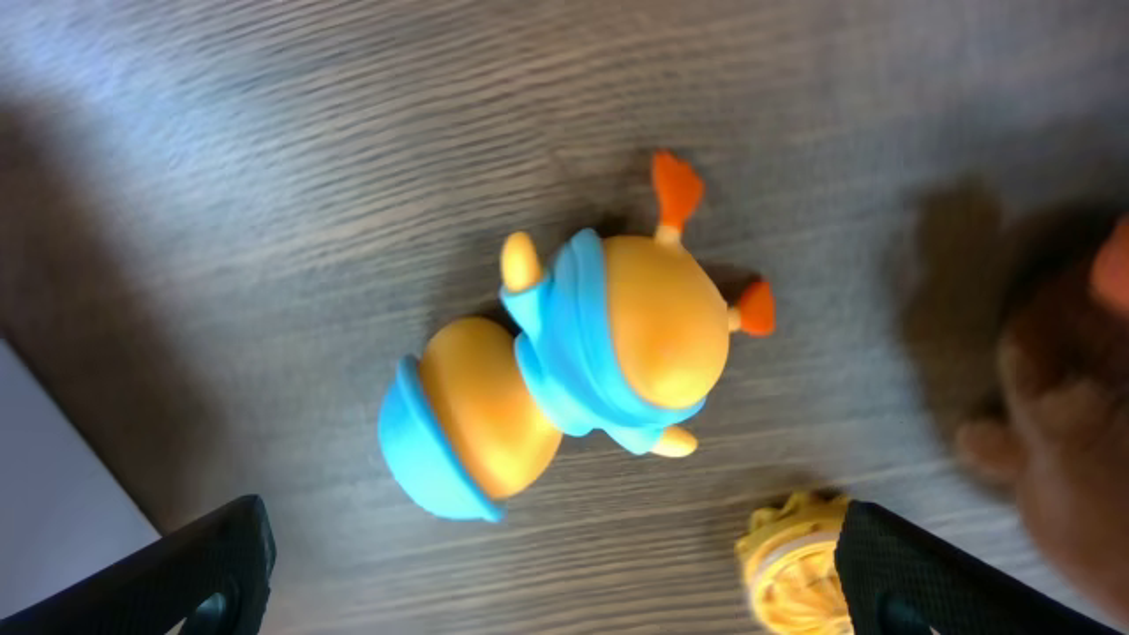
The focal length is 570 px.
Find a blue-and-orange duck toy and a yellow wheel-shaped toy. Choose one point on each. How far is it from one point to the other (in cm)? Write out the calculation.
Blue-and-orange duck toy: at (609, 367), depth ≈ 13.3 cm
Yellow wheel-shaped toy: at (785, 549), depth ≈ 18.8 cm
Offset across the image ≈ 9.1 cm
Depth offset = 18.8 - 13.3 = 5.5 cm
Distance = √(offset across the image² + depth offset²) = √(9.1² + 5.5²) = 10.6 cm
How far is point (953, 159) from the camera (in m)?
0.156
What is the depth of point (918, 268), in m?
0.169
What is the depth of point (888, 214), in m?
0.163
